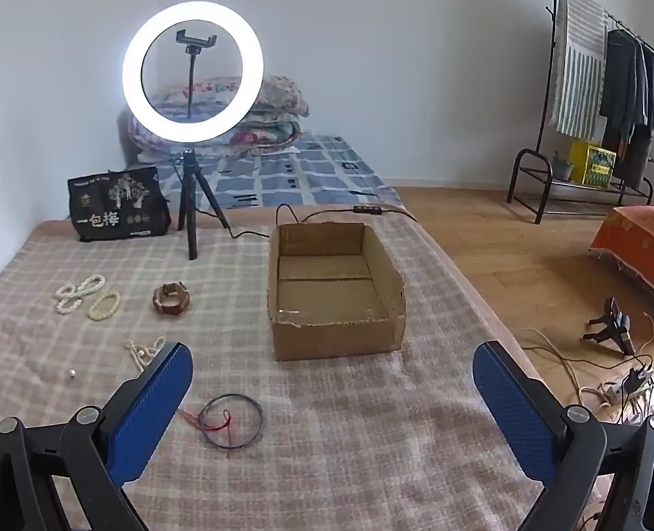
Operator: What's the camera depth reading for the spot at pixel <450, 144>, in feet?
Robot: About 6.1 feet.
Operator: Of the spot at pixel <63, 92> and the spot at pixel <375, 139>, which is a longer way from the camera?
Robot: The spot at pixel <375, 139>.
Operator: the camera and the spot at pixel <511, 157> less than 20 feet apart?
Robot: Yep.
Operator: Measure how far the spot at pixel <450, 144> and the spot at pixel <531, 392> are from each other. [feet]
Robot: About 6.8 feet.
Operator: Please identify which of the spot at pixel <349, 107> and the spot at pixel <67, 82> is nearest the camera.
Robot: The spot at pixel <67, 82>.
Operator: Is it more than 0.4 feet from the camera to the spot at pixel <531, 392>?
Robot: Nope.
